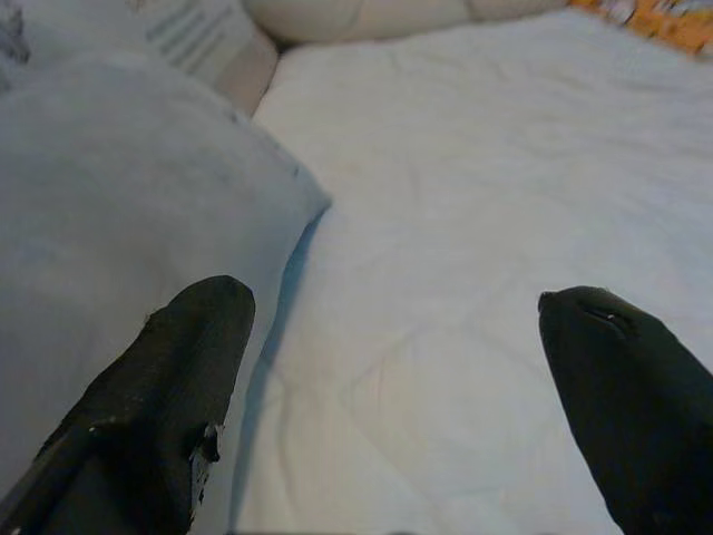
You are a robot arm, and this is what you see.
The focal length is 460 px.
Between the point at (x=636, y=354) and the point at (x=368, y=74), the one more in the foreground is the point at (x=636, y=354).
Between the point at (x=496, y=274) and the point at (x=618, y=321), the one more in the foreground is the point at (x=618, y=321).
Between the point at (x=274, y=52) and the point at (x=656, y=156), the one more in the foreground is the point at (x=656, y=156).
The segment joining the point at (x=279, y=156) and the point at (x=368, y=74) has a length of 520 millimetres.
